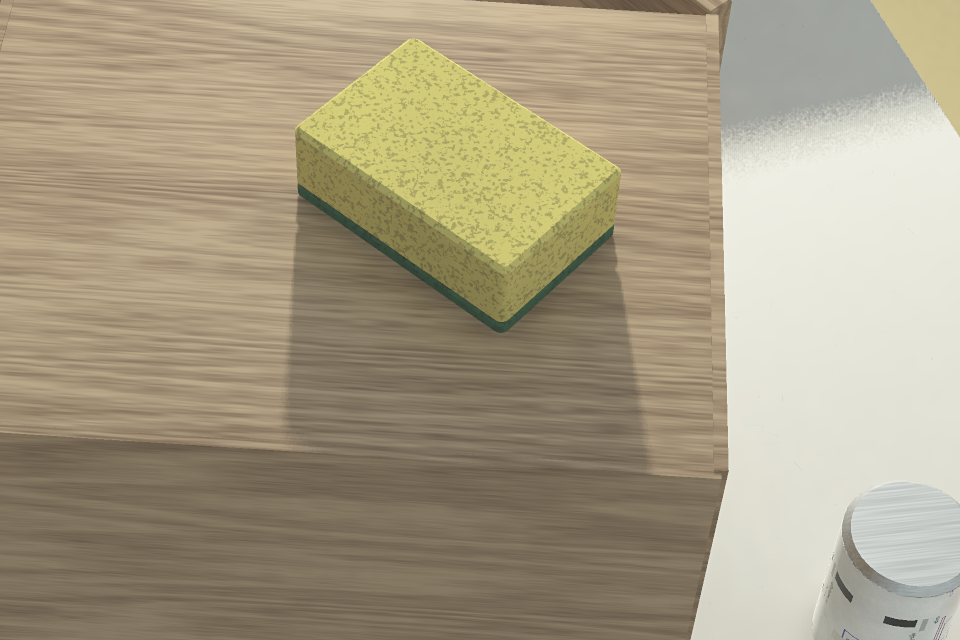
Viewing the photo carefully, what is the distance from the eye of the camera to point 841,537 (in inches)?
44.92

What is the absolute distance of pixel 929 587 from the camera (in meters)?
1.117

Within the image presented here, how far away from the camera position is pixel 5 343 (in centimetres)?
81.9

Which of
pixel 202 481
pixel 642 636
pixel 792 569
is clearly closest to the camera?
pixel 202 481

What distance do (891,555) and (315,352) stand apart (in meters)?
0.432

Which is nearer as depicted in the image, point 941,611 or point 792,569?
point 941,611

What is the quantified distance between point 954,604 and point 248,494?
18.93 inches

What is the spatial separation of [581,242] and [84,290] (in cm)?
19.7

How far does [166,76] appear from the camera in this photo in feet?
2.987

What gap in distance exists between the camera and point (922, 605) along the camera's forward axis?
1124 mm

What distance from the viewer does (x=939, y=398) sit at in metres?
1.331

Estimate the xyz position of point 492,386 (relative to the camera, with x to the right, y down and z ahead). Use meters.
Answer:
(0.005, 0.026, 0.814)

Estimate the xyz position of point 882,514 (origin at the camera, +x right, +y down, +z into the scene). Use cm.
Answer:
(21.7, 10.5, 114.4)

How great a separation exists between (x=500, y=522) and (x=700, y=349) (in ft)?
0.338

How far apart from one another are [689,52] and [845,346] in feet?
1.528

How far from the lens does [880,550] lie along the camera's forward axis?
112.9 cm

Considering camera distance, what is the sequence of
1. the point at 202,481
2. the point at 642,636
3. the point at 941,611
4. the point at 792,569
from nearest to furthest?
the point at 202,481 < the point at 642,636 < the point at 941,611 < the point at 792,569

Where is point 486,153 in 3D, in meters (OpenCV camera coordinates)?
(0.003, -0.066, 0.836)

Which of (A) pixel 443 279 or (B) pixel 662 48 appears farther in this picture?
(B) pixel 662 48

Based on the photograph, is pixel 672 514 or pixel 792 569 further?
pixel 792 569

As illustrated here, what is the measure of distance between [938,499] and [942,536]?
2.4cm

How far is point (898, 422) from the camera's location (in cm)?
131.8

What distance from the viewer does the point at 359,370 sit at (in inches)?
32.15
